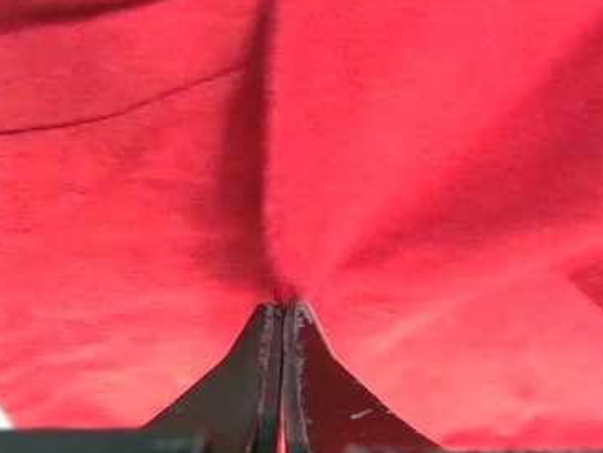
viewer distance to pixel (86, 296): 5.8 inches
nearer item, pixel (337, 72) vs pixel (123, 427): pixel (337, 72)
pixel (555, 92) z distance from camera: 6.6 inches
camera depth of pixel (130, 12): 4.5 inches
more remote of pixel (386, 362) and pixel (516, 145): pixel (386, 362)
